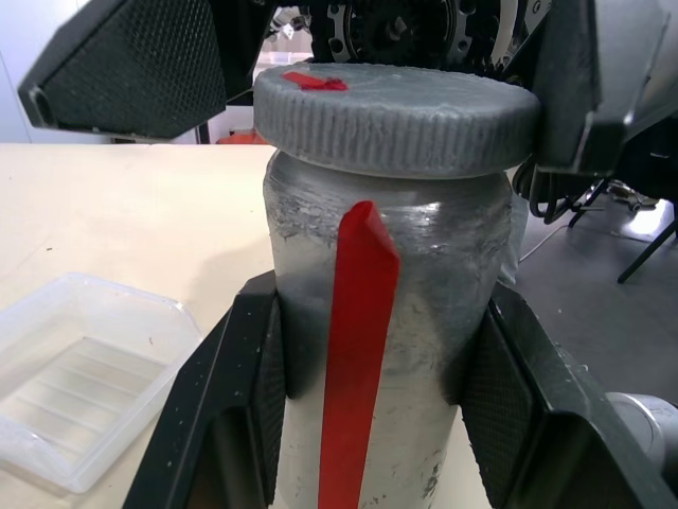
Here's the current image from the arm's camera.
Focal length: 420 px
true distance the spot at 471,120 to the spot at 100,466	223 millimetres.
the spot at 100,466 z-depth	193 millimetres.
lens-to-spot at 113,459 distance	199 millimetres.
